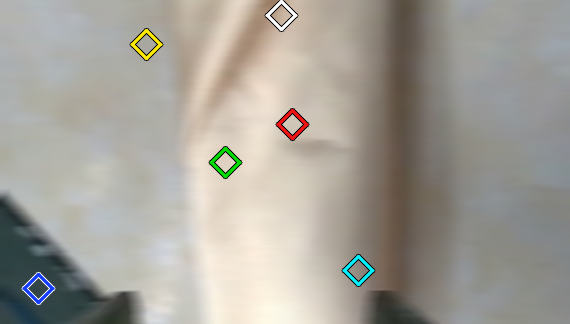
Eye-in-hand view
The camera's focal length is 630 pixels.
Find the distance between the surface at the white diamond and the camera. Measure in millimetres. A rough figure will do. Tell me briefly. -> Estimated at 185 millimetres.
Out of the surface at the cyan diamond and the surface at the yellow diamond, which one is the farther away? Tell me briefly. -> That's the surface at the yellow diamond.
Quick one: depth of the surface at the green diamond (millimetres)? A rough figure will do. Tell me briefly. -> Estimated at 210 millimetres.
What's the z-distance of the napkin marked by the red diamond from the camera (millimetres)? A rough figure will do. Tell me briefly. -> It's 191 millimetres away.
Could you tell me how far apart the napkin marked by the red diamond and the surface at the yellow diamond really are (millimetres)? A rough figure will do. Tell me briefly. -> The distance is about 90 millimetres.
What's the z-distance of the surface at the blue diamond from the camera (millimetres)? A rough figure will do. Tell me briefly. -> About 360 millimetres.
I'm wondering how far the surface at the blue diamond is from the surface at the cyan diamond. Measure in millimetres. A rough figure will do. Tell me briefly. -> Straight line: 246 millimetres.
